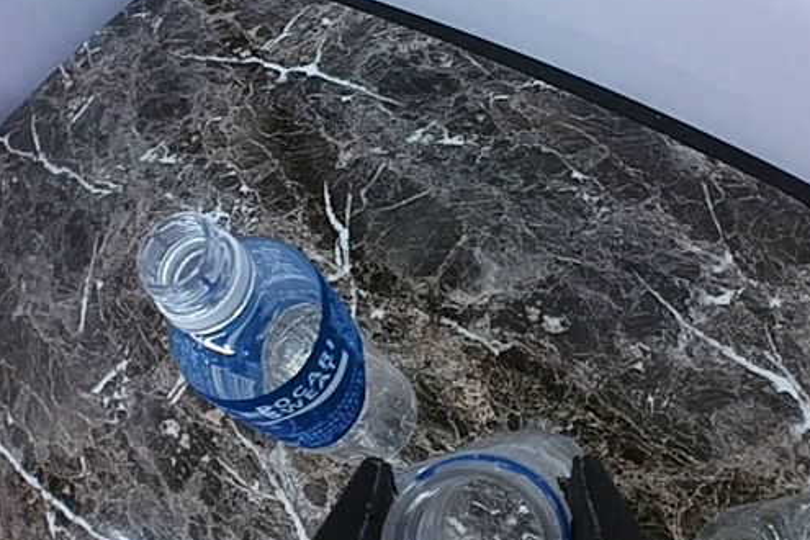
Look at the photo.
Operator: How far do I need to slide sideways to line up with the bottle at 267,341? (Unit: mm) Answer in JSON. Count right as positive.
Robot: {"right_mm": -66}
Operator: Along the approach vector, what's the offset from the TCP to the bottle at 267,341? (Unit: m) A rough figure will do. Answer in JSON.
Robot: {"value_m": 0.06}
